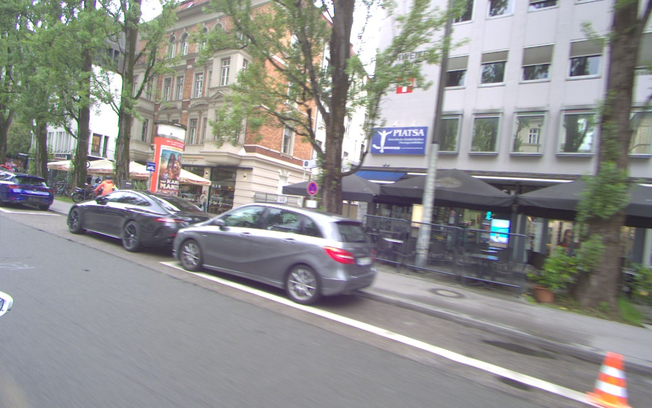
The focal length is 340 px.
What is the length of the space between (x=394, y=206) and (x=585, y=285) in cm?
1057

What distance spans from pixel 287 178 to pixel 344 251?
21549mm

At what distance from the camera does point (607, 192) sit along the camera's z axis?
7.35m

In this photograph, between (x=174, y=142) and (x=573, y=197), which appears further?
(x=174, y=142)

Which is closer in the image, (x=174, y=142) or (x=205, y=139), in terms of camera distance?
(x=174, y=142)

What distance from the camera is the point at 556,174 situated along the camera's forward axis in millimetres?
12810

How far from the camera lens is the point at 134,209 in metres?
8.01

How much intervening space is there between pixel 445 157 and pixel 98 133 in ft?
129

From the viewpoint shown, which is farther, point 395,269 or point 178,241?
point 395,269

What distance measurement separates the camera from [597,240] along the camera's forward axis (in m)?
7.49

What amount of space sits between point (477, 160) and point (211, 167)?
1869cm

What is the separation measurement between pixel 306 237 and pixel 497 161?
12.8 metres

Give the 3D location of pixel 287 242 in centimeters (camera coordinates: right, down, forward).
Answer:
(-68, 48, 567)

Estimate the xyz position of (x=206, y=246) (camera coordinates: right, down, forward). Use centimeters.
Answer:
(-233, 62, 645)

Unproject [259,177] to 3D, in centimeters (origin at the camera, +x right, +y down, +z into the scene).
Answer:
(-478, -237, 2364)

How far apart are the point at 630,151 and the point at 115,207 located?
12.2m

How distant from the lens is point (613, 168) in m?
7.19

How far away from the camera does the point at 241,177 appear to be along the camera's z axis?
2373 centimetres

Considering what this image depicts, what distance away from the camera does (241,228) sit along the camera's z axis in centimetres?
623

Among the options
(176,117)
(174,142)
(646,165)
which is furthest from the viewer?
(176,117)

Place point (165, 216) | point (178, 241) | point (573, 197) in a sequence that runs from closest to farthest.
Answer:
point (178, 241)
point (165, 216)
point (573, 197)

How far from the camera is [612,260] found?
7424mm

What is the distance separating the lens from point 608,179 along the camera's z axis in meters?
7.45
